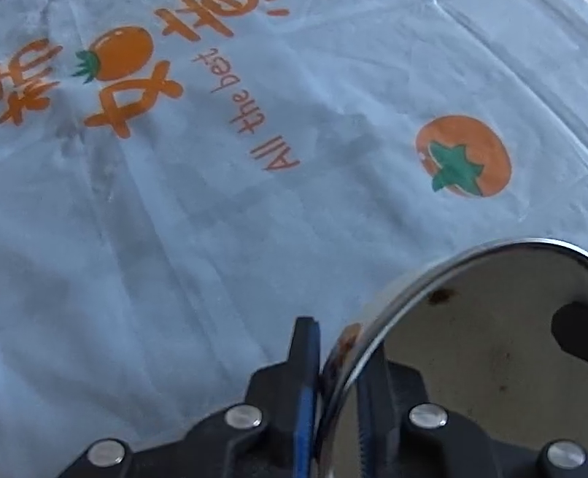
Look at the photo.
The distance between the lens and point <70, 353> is 0.174 m.
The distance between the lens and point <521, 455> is 0.069 m.
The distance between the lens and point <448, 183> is 0.210 m.
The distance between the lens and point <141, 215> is 0.203 m.
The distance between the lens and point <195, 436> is 0.076 m.
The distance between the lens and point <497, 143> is 0.222 m.
